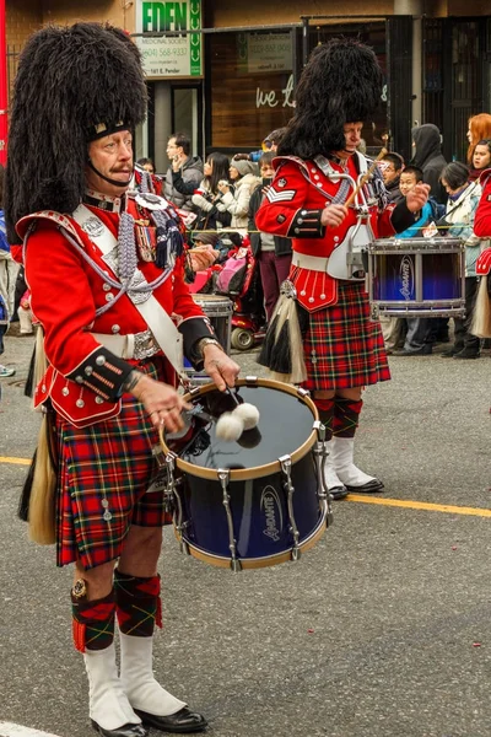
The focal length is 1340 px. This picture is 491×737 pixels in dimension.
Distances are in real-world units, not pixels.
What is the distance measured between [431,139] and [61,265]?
9.59 m

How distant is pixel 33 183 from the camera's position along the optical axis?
11.4 feet

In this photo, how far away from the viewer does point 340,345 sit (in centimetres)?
594

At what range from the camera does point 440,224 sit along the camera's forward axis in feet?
34.9

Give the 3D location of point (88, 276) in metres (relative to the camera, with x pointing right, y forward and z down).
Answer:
(-0.41, 3.48, -0.24)

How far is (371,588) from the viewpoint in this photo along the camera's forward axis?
193 inches

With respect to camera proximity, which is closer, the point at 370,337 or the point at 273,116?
the point at 370,337

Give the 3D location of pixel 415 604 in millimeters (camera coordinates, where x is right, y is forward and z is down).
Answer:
(596, 4699, 828)

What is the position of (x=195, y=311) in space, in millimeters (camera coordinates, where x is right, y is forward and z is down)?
(-140, 3789, -161)

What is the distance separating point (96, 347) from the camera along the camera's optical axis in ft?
11.0

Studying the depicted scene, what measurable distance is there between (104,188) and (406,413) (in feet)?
16.2

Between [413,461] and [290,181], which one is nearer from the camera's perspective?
[290,181]

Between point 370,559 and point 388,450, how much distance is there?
6.52ft

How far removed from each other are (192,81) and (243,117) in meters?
0.99

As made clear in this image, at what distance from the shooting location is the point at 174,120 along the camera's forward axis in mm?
18984

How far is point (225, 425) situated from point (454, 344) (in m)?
7.42

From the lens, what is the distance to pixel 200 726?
3.71 meters

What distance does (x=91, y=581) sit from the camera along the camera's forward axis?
354cm

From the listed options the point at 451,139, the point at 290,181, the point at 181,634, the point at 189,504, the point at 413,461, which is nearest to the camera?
the point at 189,504

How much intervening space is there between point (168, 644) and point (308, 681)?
1.87ft

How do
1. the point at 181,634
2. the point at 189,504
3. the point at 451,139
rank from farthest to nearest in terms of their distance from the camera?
the point at 451,139, the point at 181,634, the point at 189,504

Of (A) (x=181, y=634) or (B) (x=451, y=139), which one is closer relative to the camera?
(A) (x=181, y=634)

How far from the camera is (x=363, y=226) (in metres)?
5.96
